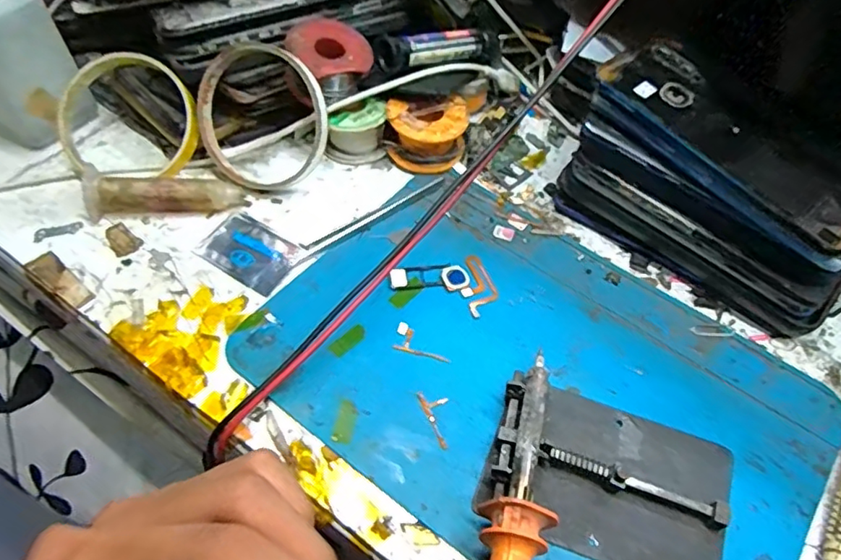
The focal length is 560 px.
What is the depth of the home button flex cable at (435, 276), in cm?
33.7
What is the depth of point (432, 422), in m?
0.291
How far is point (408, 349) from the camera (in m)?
0.312
